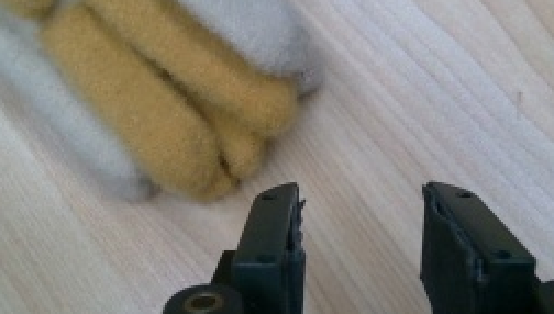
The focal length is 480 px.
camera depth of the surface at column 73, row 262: 15.6 centimeters.
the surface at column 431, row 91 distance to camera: 15.7 centimeters.
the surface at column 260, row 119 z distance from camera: 13.7 centimeters.
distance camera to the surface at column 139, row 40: 14.4 centimeters.
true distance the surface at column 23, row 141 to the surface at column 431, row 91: 13.7 centimeters.
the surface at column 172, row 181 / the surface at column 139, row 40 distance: 4.2 centimeters.
